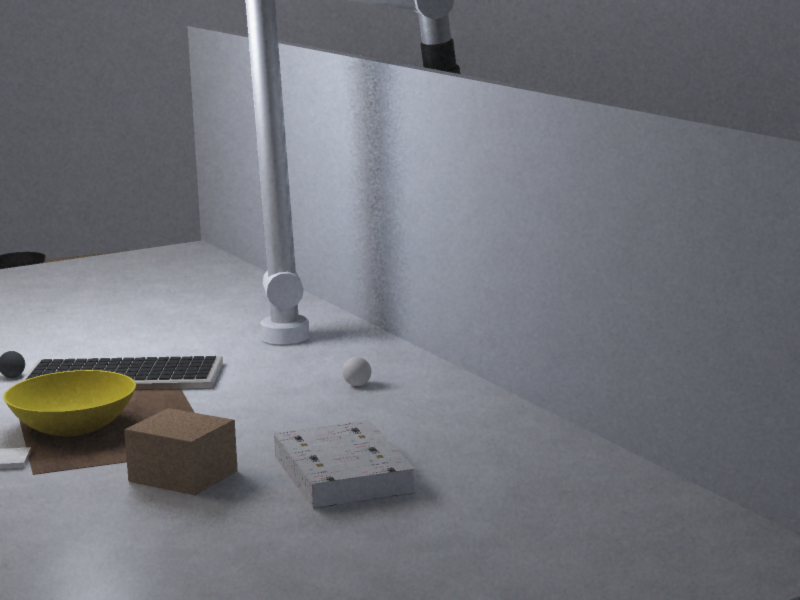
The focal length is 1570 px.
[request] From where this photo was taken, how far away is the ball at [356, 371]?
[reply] 2.39 m
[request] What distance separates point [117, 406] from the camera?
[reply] 2.21 m
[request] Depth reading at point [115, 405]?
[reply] 2.21 m
